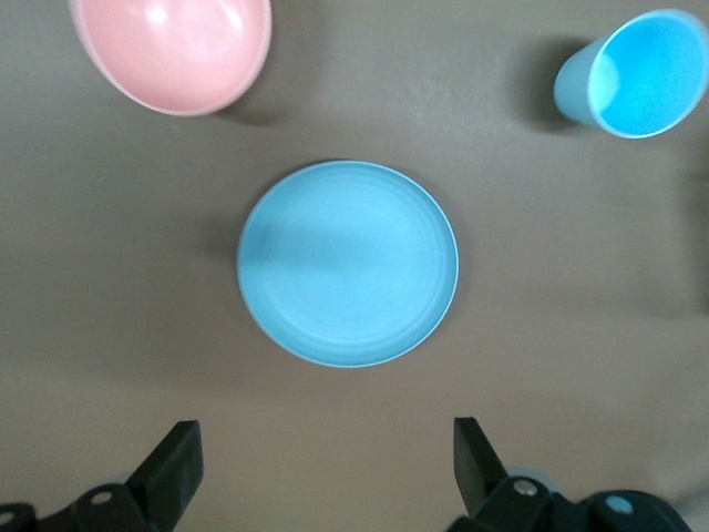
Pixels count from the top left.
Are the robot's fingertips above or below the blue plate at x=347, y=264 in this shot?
below

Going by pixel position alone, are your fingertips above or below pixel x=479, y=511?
above

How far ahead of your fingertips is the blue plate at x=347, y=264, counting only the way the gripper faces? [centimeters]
25

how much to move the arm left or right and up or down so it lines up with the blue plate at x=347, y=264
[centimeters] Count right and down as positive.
+0, -3

